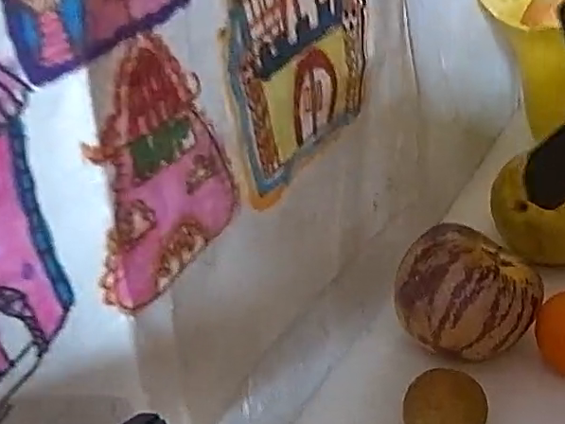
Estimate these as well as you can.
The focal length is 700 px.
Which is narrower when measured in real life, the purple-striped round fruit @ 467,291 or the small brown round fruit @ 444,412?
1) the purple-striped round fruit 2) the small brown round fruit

2

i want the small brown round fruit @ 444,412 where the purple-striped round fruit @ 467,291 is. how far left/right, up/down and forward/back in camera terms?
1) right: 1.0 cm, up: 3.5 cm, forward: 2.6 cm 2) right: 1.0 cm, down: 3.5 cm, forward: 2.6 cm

1

